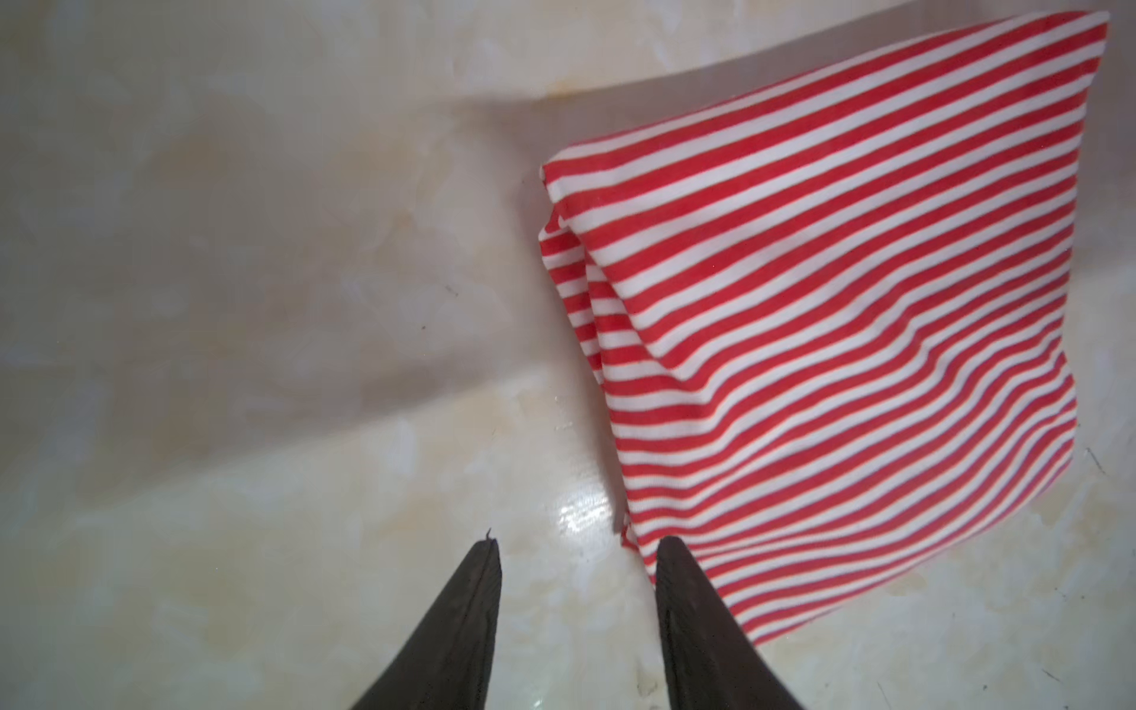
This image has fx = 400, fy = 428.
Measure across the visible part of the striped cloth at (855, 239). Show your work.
Physical span: about 19.7 cm
Opposite edges: (805, 74), (950, 544)
Span in pixels = sqrt((950 - 805)^2 + (544 - 74)^2) = 492 px
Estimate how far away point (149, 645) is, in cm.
12.3
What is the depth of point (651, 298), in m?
0.12
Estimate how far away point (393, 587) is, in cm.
14.0
